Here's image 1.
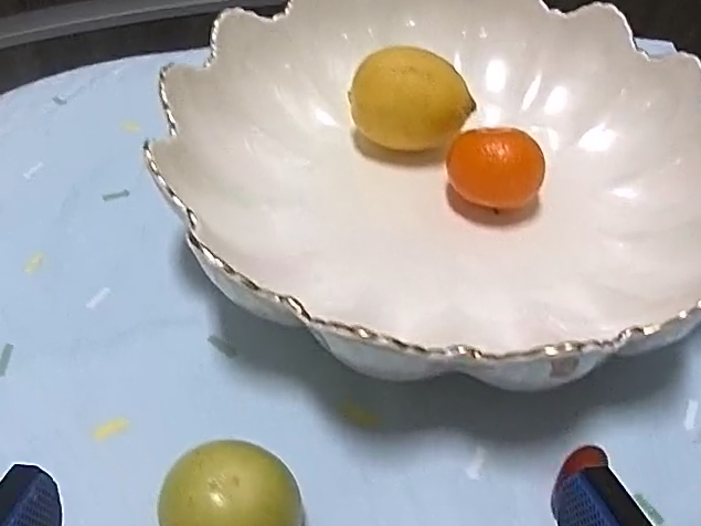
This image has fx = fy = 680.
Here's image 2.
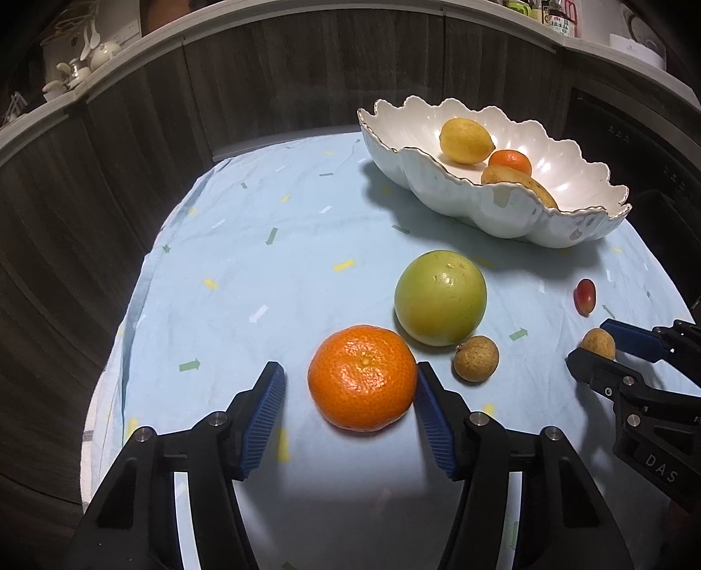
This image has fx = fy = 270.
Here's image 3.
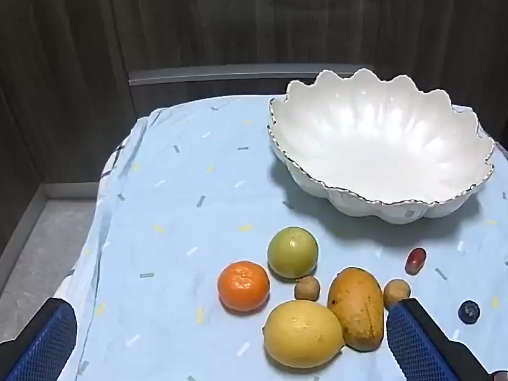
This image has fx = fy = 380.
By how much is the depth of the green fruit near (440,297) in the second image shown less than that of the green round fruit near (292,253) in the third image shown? 0.218 m.
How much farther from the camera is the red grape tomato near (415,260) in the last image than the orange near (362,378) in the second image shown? 0.243 m.
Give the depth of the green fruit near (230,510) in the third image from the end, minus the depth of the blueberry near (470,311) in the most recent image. -0.086 m.
